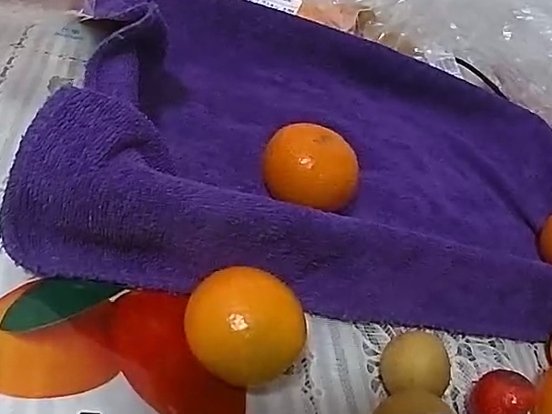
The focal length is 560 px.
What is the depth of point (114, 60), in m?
0.196
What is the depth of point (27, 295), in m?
0.156
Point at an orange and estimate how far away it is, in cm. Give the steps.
Pixel: (241, 316)
Edges: (201, 282), (287, 368)
Apparent size = √((287 − 201)² + (368 − 282)²) = 122 px
Physical size ≈ 3.3 cm
Depth = focal length × physical size / apparent size = 560 × 3.3 / 122 = 15.1 cm
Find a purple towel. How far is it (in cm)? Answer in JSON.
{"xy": [136, 172], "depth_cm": 15.0}
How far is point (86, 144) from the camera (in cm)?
14.7
